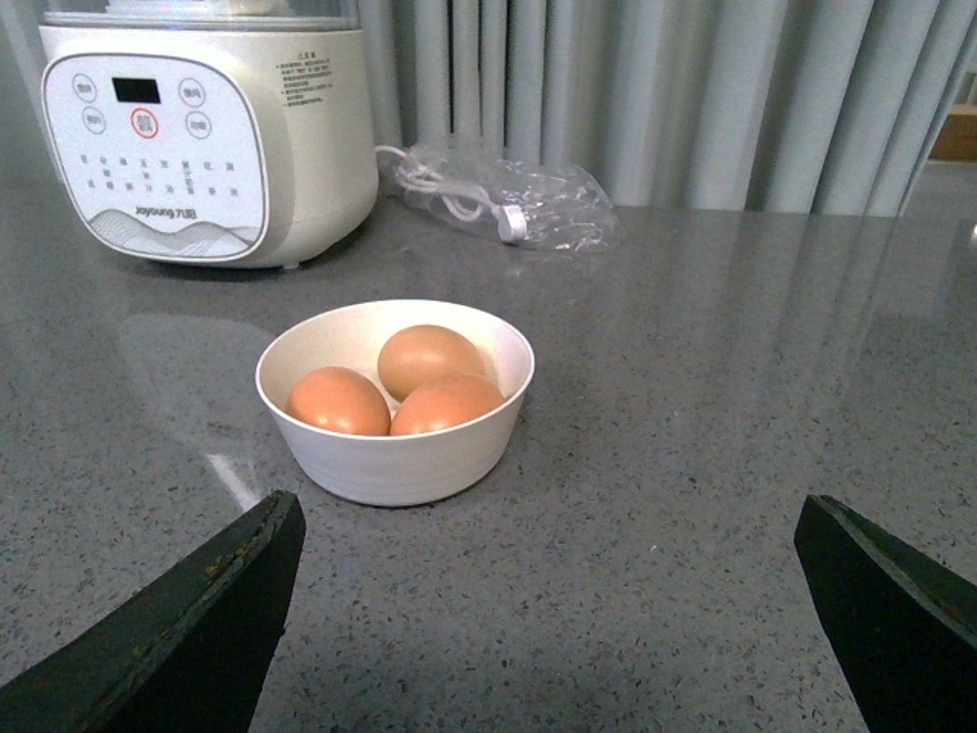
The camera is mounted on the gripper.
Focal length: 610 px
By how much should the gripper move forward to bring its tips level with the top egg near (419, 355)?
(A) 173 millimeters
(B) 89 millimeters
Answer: A
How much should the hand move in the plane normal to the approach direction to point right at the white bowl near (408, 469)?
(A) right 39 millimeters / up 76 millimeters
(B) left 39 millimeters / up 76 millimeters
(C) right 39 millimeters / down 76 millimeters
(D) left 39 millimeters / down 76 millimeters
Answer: D
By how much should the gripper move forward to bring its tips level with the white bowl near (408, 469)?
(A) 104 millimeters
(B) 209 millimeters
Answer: A
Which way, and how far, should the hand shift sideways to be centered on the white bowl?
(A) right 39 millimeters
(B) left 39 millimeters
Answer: B
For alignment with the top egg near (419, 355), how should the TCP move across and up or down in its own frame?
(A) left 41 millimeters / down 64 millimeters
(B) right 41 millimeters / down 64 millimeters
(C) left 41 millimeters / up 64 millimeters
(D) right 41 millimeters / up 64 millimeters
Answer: A
